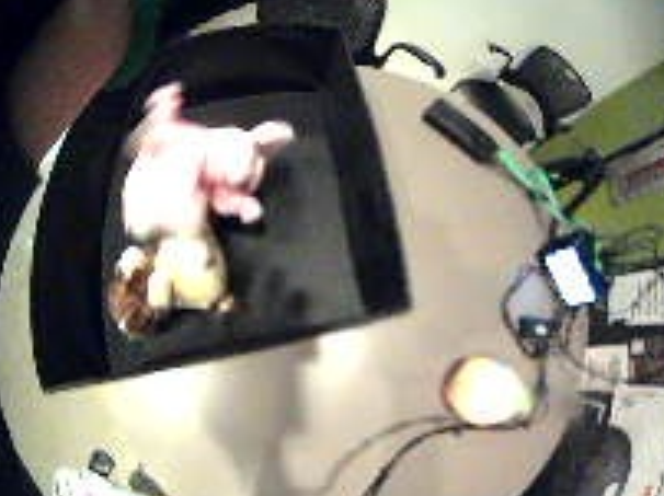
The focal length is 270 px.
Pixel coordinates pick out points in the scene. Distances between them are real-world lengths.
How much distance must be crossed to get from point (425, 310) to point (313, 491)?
0.282m

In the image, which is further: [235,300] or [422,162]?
[422,162]

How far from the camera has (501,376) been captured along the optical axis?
0.253 m

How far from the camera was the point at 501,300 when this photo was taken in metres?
0.363

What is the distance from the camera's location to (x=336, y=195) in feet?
1.172

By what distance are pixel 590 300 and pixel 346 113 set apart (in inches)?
19.00

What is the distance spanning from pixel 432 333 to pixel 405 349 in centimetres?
4.5

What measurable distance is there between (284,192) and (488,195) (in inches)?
13.88

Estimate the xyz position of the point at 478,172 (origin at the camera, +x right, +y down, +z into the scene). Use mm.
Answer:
(267, -150, 444)

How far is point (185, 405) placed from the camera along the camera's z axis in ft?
0.846

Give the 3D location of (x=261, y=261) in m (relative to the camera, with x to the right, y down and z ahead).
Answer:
(-0.084, 0.014, 0.316)

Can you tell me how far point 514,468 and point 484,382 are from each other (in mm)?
231

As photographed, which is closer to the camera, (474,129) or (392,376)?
(392,376)

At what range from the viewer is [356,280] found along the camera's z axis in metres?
0.323

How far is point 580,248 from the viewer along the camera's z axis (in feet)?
0.999

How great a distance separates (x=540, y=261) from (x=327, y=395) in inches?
17.04

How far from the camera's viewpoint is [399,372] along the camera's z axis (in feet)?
1.004

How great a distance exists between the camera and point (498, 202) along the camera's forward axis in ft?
1.410

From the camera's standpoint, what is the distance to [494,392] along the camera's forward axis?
0.797 ft

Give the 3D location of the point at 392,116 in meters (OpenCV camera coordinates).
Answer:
(0.102, -0.244, 0.451)

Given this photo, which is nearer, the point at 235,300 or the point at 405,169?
the point at 235,300
